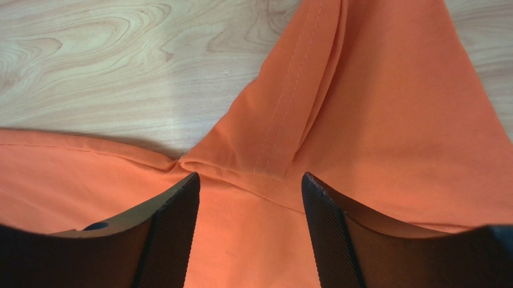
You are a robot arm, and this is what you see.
the orange cloth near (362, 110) offset from the jaw tips along pointing direction:
3 centimeters.
